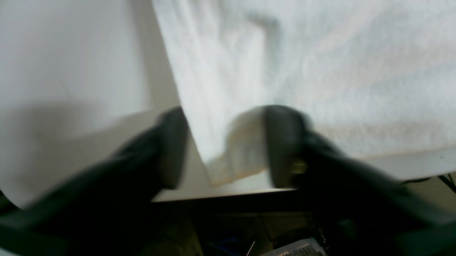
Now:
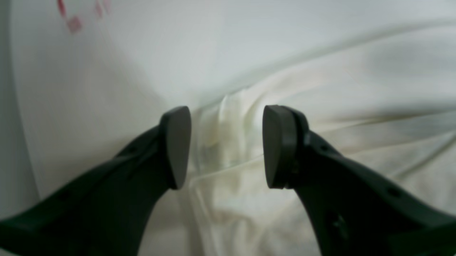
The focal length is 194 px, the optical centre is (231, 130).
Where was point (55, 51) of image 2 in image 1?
out of view
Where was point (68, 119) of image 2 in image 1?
out of view
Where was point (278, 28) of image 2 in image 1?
out of view
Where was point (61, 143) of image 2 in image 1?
out of view
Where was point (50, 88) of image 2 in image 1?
out of view
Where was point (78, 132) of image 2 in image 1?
out of view
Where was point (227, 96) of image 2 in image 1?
out of view
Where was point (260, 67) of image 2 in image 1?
out of view
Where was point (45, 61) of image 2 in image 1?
out of view
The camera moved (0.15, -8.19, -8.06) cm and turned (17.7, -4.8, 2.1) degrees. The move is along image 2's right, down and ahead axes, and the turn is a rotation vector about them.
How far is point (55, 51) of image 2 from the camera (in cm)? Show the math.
In image 1: out of view, so can't triangulate
Depth by eye ≈ 27.6 cm
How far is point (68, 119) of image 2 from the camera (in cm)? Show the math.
In image 1: out of view, so can't triangulate
Depth by eye ≈ 28.2 cm
